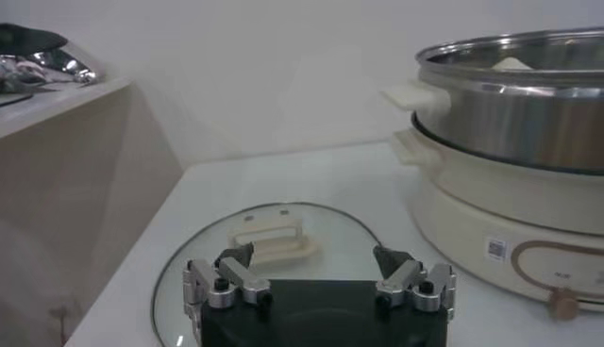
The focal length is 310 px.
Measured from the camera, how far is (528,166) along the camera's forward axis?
0.248 m

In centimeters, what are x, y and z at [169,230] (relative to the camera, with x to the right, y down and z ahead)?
(-21.5, 8.9, 49.5)

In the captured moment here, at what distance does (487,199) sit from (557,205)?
5.3cm

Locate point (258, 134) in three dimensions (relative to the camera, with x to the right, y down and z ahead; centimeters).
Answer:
(-10.1, -9.0, 69.1)

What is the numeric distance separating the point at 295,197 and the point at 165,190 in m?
0.389

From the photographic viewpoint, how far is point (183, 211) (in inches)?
21.28

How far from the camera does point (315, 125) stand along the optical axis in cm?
68.1

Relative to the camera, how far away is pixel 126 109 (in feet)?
2.193

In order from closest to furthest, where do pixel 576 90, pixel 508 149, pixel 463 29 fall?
1. pixel 576 90
2. pixel 508 149
3. pixel 463 29

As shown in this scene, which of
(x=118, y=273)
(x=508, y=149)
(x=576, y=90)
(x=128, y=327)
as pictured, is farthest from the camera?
(x=118, y=273)

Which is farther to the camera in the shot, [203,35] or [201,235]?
[203,35]

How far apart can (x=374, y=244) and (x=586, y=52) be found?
14.15 inches

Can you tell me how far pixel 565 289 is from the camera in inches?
10.88

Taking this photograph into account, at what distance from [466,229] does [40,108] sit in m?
0.566

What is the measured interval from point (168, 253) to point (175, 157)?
1.068 feet

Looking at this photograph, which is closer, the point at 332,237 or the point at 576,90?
the point at 576,90

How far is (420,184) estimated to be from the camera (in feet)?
1.314

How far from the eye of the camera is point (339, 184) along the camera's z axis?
55.6 cm

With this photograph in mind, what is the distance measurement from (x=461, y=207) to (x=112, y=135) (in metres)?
0.710

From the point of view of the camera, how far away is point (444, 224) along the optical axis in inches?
13.86

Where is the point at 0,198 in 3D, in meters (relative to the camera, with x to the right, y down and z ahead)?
(-0.750, 0.058, 0.762)

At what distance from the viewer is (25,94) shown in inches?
20.46

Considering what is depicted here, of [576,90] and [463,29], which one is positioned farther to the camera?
[463,29]
